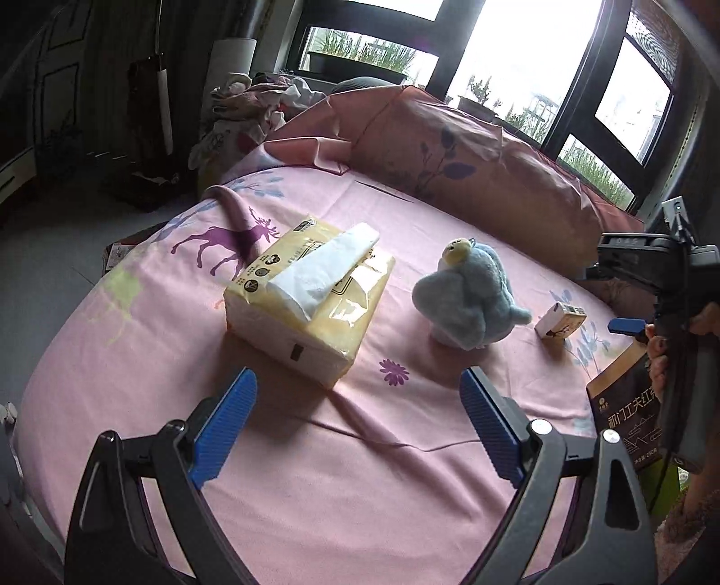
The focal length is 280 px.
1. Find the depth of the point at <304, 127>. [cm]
About 43.5 cm.
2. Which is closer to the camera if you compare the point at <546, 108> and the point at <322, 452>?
The point at <322, 452>.
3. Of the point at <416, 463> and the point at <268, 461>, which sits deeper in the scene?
The point at <416, 463>.
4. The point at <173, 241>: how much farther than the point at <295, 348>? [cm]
About 5.9 cm.
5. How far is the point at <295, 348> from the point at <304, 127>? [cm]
About 44.0 cm.
